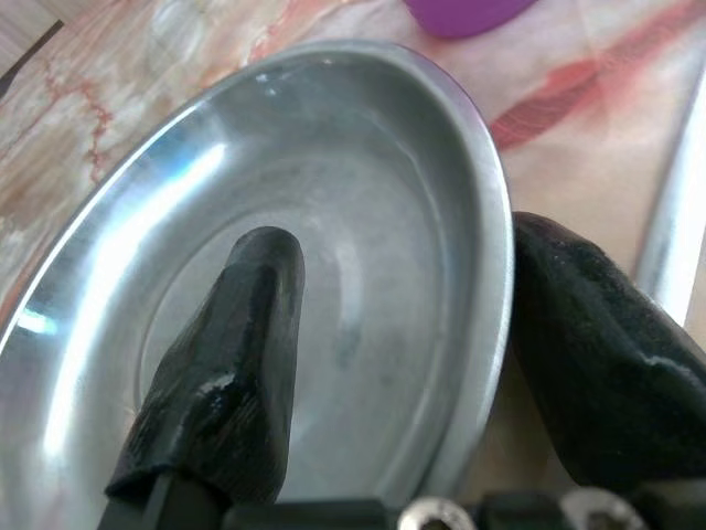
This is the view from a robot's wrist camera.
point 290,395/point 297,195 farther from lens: Point 297,195.
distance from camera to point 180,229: 0.187 m.
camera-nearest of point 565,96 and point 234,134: Point 565,96.
